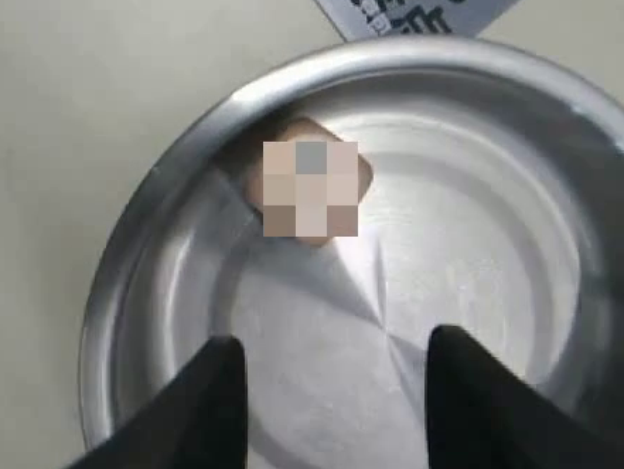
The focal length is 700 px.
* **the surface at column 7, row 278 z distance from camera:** 21 centimeters
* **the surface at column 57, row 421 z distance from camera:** 22 centimeters
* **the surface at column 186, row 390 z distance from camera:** 9 centimeters
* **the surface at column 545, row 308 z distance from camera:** 24 centimeters
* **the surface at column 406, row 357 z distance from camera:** 23 centimeters
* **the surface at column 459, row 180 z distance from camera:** 23 centimeters
